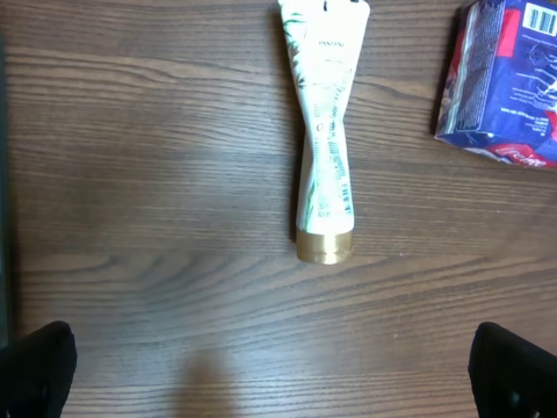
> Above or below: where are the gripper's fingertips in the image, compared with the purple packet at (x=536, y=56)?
In the image, the gripper's fingertips are below the purple packet at (x=536, y=56).
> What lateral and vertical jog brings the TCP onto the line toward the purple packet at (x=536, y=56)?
Shift it 21.1 cm to the right and 5.2 cm up.
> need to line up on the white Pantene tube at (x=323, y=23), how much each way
I'd say 4.3 cm to the right and 7.4 cm up.
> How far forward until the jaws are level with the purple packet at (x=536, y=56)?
I'd say 24.4 cm.
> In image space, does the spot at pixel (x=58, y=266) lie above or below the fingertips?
In the 2D image, the spot at pixel (x=58, y=266) is above the fingertips.
